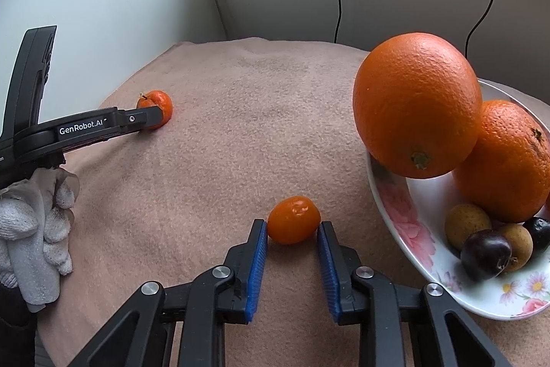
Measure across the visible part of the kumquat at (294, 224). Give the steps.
Physical span ≈ 2.4 cm
Edge pixels: (285, 199), (300, 242)
Apparent span = √((300 − 285)² + (242 − 199)²) = 46 px
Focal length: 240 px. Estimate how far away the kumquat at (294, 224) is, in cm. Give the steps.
Distance from the camera = focal length × physical span ÷ apparent span = 240 × 2.4 ÷ 46 = 12.5 cm
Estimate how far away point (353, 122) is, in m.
0.17
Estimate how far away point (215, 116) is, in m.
0.21
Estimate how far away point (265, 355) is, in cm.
8.7
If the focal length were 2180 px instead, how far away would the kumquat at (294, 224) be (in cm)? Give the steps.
Distance from the camera = focal length × physical span ÷ apparent span = 2180 × 2.4 ÷ 46 = 113.7 cm
